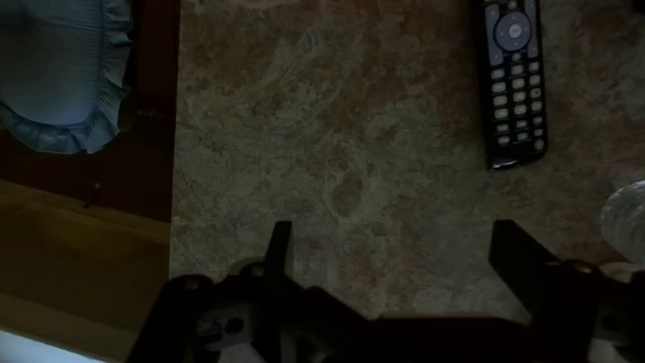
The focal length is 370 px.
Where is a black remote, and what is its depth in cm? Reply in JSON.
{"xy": [515, 91], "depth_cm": 27.7}
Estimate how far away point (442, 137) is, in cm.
31.5
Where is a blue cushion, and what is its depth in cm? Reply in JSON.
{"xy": [55, 75], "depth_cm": 50.9}
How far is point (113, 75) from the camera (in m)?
0.490
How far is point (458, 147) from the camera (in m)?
0.315
